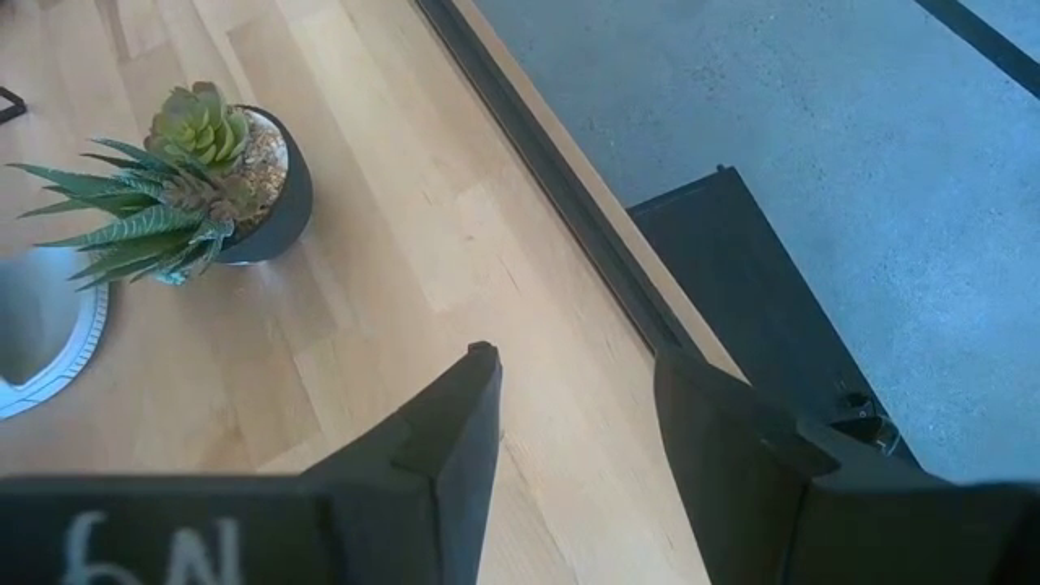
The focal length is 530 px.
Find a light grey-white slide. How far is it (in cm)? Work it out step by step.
Position in the image: (52, 316)
Endpoints: (54, 249), (54, 394)
Span in pixels = 394 - 249 = 145 px
Physical span ≈ 10.5 cm
Depth = focal length · physical span / span in pixels = 530 · 10.5 / 145 = 38.4 cm
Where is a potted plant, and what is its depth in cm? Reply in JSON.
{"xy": [203, 194], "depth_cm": 27.5}
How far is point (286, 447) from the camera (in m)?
0.322
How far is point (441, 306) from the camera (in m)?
0.339
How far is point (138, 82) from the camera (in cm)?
43.5
